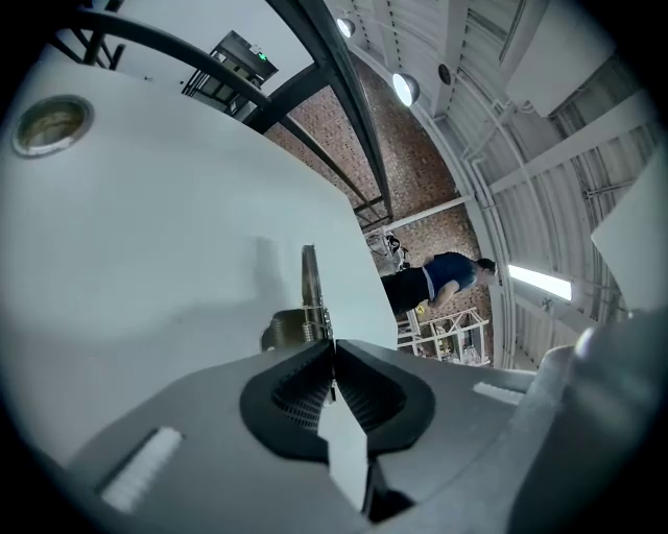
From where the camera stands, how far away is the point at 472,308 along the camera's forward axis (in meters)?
2.552

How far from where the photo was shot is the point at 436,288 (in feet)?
3.693

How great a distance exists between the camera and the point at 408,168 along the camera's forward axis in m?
2.682

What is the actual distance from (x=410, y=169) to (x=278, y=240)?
3.479 metres

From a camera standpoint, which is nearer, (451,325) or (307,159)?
(451,325)

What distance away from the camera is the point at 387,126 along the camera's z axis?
265.5 centimetres

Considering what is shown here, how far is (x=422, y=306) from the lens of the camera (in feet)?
9.636

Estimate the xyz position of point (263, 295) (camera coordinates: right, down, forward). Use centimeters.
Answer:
(-6.4, 3.0, 13.9)

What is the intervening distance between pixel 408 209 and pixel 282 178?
3.151 metres

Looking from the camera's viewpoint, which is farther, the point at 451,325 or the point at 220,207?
the point at 451,325

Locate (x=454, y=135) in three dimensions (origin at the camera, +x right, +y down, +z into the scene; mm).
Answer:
(2513, -2656, 2234)

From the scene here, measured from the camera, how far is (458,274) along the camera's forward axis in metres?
1.033

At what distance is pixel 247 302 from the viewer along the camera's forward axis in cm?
12.2

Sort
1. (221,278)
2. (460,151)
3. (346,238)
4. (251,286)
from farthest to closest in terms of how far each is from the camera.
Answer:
(460,151), (346,238), (251,286), (221,278)

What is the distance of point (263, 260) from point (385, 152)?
3.672 m

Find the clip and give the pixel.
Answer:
[308, 296]

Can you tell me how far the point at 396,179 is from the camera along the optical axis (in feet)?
9.234

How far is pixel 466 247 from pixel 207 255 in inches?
140.54
